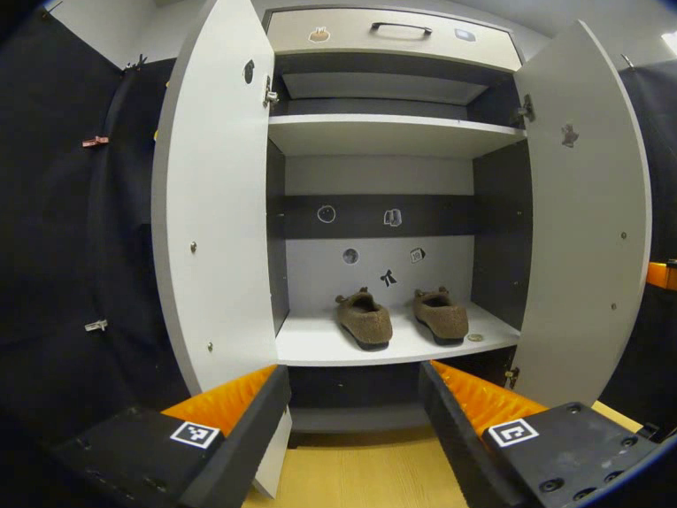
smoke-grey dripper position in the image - No smoke-grey dripper visible
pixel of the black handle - 397,26
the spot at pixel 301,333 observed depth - 554 millimetres
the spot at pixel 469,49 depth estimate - 366 millimetres
